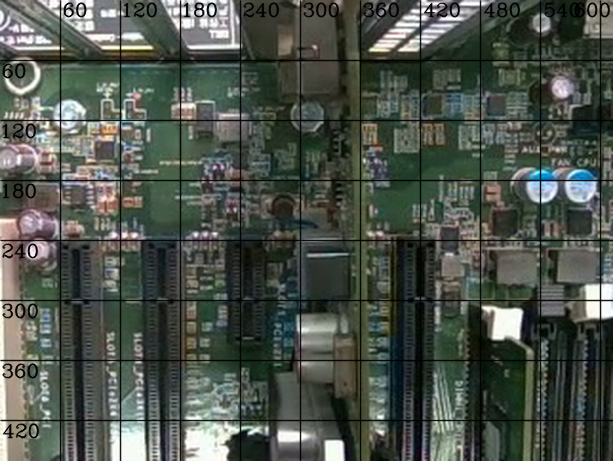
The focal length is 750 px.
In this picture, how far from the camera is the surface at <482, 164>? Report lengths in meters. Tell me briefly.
The depth of the surface at <482, 164> is 0.19 m.
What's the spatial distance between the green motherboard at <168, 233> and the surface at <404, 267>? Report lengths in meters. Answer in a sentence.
The real-world distance between the green motherboard at <168, 233> and the surface at <404, 267> is approximately 0.06 m.
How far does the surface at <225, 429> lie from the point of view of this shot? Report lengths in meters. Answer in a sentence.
In camera coordinates, the surface at <225, 429> has a depth of 0.19 m.
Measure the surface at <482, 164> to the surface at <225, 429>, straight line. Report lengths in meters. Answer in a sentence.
The direct distance between the surface at <482, 164> and the surface at <225, 429> works out to 0.09 m.
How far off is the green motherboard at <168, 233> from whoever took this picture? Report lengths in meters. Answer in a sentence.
In camera coordinates, the green motherboard at <168, 233> has a depth of 0.18 m.
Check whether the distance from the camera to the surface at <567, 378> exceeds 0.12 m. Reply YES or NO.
YES
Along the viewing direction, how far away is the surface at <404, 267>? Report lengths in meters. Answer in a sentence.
The camera is separated from the surface at <404, 267> by 0.18 m.
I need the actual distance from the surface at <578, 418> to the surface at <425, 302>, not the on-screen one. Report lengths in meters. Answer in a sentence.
The straight-line distance between the surface at <578, 418> and the surface at <425, 302> is 0.05 m.
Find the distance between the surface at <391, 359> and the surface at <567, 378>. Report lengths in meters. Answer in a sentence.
The surface at <391, 359> and the surface at <567, 378> sit about 0.05 m from each other.
